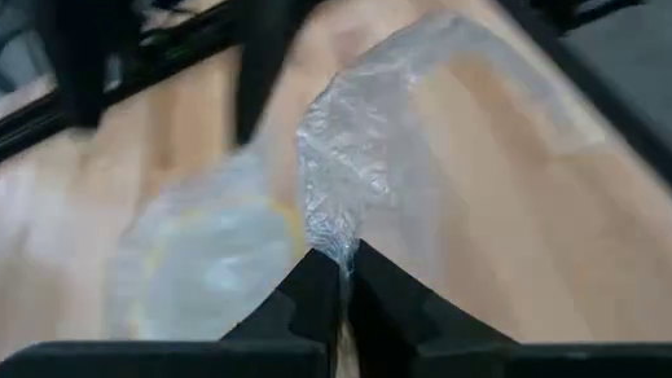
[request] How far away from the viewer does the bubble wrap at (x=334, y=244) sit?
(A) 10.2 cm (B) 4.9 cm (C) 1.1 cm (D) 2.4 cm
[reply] A
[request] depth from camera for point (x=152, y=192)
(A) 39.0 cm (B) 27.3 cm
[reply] A
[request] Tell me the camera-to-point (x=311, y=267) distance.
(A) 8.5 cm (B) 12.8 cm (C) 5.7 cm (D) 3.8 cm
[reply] A
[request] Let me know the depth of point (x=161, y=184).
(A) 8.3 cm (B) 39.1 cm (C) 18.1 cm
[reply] B
